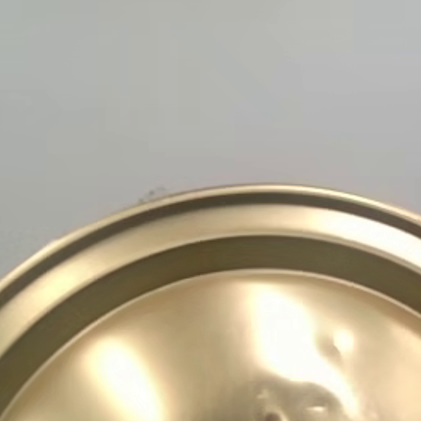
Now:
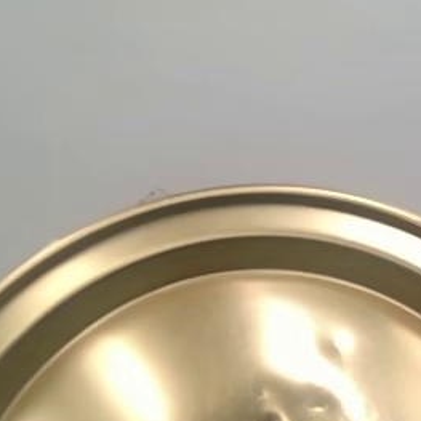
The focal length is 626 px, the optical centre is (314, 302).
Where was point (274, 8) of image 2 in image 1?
[310, 71]
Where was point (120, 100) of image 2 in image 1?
[167, 165]
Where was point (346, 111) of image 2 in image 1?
[383, 163]
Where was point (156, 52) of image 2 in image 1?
[199, 118]
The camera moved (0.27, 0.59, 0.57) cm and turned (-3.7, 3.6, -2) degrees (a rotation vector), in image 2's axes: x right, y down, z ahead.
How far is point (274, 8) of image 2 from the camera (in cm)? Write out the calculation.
In image 1: (310, 71)
Lens distortion: small
With the camera's turn undone = (310, 71) rotated by (3.7, -3.6, 2) degrees = (279, 23)
Parallax in y = 23 - 8 = 15 px
Pixels from centre = 23 - 302 = -279 px
Depth = (focal length * move down - pixels from centre * move ahead) / parallax = (626 * 0.59 - (-279) * 0.57) / 15 = (369.34 - (-159.03)) / 15 = 528.37 / 15 = 35.2 cm
